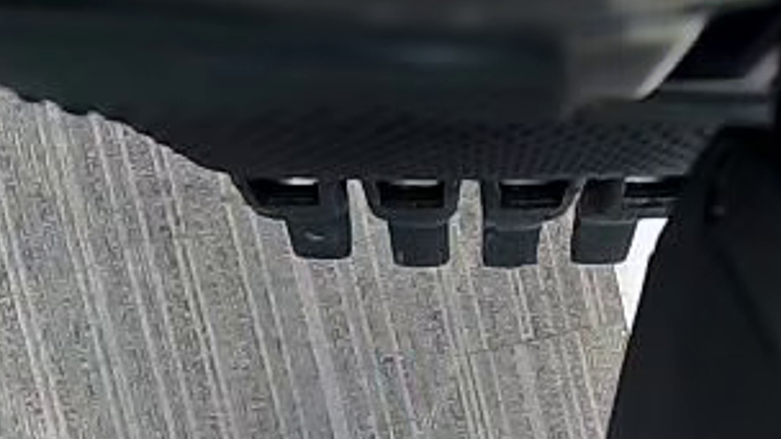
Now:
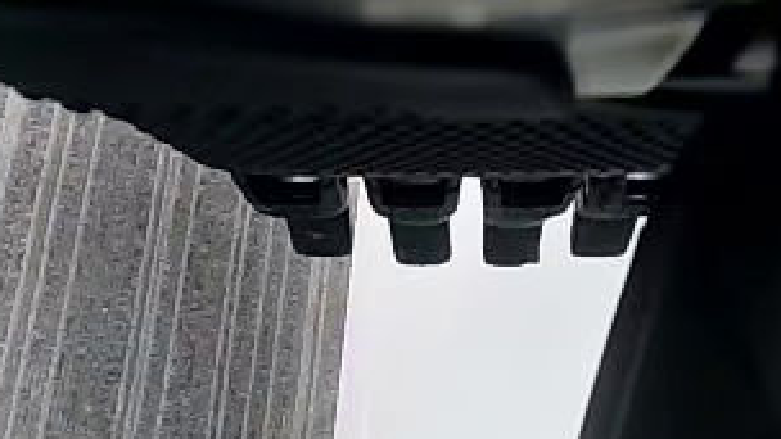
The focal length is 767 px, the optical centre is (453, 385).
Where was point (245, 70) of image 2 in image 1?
on the gripper
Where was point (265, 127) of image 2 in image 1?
on the gripper
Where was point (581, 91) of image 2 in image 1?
on the gripper
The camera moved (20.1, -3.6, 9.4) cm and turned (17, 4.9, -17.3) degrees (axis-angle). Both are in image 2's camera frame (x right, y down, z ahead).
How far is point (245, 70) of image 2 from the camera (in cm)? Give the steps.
Same point in image 1: it moves with the camera, so can't triangulate
Depth: about 5.3 cm
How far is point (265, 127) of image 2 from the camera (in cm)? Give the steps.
Same point in image 1: it moves with the camera, so can't triangulate
Depth: about 6.5 cm
